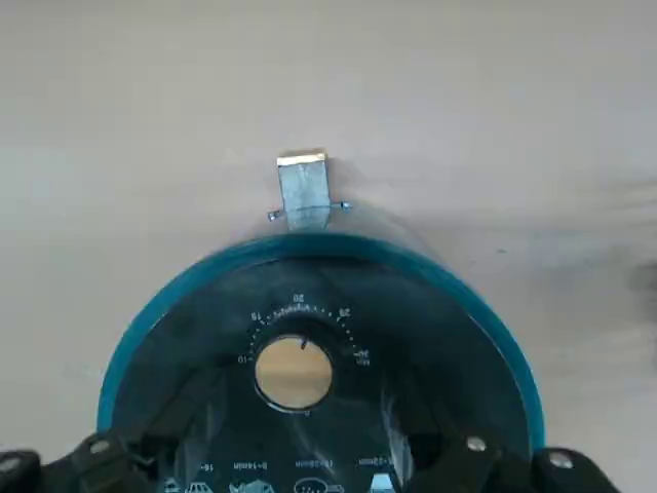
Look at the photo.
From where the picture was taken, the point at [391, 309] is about 16.9 centimeters away.
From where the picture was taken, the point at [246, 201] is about 43.2 centimeters away.
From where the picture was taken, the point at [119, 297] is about 45.4 centimeters away.
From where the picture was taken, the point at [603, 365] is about 44.0 centimeters away.
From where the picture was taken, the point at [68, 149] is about 43.2 centimeters away.
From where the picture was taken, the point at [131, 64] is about 41.6 centimeters away.
